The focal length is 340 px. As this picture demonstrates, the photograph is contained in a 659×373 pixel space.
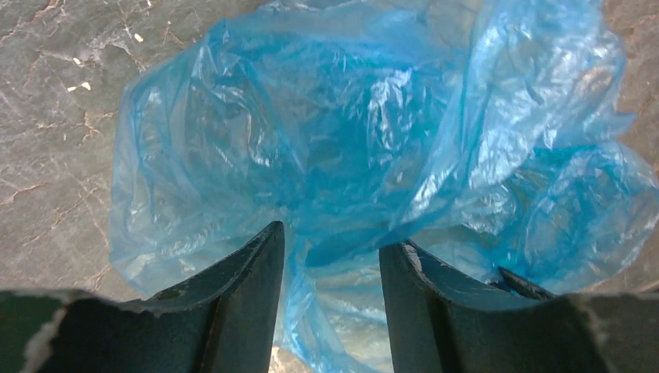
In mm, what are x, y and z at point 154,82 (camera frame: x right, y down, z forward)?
(-84, -49, 154)

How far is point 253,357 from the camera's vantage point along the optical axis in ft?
0.299

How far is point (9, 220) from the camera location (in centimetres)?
15.4

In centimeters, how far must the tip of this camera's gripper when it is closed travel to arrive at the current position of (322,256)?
2.3

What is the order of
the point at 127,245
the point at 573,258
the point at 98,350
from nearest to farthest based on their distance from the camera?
the point at 98,350, the point at 127,245, the point at 573,258

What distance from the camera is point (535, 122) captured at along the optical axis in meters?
0.180

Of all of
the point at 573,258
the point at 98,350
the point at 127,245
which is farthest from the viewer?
the point at 573,258

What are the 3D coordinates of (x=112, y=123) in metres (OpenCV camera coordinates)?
(-0.104, -0.030, 0.155)

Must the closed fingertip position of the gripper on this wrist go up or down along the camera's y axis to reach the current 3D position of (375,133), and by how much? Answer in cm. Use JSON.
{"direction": "up", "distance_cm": 4.6}

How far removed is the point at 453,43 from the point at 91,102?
183mm

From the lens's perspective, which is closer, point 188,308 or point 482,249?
point 188,308

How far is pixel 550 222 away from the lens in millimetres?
193

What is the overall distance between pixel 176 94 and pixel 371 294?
0.155 m

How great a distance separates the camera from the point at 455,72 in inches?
6.88

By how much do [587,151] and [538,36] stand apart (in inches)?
2.78

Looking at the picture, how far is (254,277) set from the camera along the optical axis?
0.303 ft

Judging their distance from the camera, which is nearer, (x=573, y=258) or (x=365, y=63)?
(x=365, y=63)

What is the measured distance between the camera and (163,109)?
15.8 centimetres

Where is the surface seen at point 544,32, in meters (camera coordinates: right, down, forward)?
(0.114, -0.085, 0.181)

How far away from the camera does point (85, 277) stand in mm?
170

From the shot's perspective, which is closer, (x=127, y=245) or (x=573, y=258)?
(x=127, y=245)

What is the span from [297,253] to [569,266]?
15.6 cm

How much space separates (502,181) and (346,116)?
0.098 meters

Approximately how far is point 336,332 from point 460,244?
9.5 centimetres

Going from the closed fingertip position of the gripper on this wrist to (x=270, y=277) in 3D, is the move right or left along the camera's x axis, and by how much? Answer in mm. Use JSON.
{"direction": "left", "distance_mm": 20}

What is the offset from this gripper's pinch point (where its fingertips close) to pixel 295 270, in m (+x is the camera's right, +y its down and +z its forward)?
(-0.018, 0.024, 0.021)

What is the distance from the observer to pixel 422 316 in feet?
0.249
